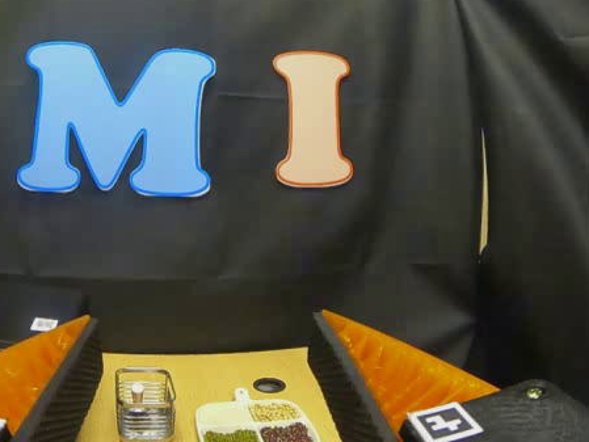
### For the log: distance between the spot at pixel (381, 112) and the spot at pixel (458, 159)?
(A) 22.2 centimetres (B) 44.2 centimetres (C) 11.1 centimetres
(A)

### I need to know which of the spot at pixel (310, 432) and the spot at pixel (474, 348) is farther from the camera.
(A) the spot at pixel (310, 432) (B) the spot at pixel (474, 348)
(B)

### What's the camera depth reading for the spot at pixel (381, 112)?
(A) 86.2 centimetres (B) 309.7 centimetres (C) 163.4 centimetres
(A)

